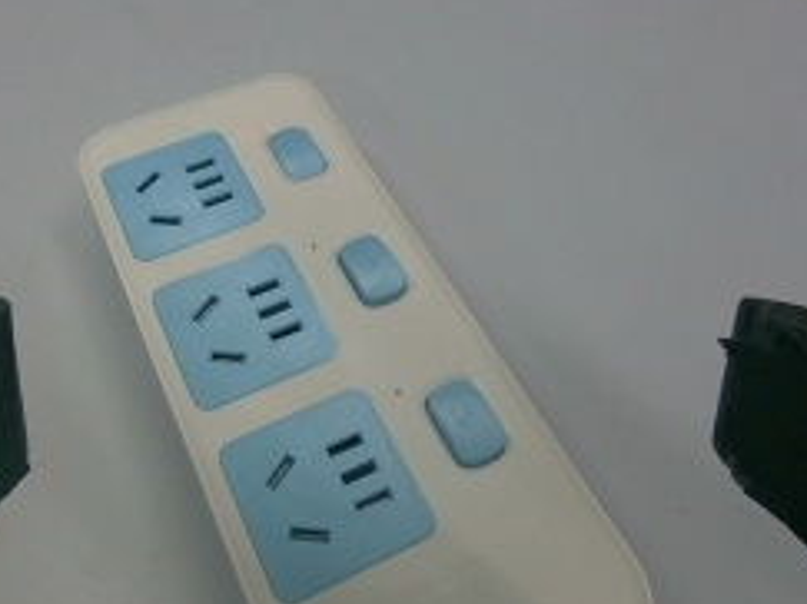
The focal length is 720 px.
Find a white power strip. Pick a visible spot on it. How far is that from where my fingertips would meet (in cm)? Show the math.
Where the fingertips would meet: pixel (361, 320), depth ≈ 11.2 cm
White power strip: pixel (333, 363), depth ≈ 15.9 cm
Forward = object depth - fingertip depth = 15.9 - 11.2 = 4.7 cm
Right of the fingertips ≈ -0.2 cm
Down from the fingertips ≈ 1.2 cm
Straight-line distance = sqrt(forward^2 + right^2 + down^2) = sqrt(4.7^2 + (-0.2)^2 + 1.2^2) = 4.9 cm
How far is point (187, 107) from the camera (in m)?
0.202
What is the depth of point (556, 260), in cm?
20.8
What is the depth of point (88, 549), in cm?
16.6
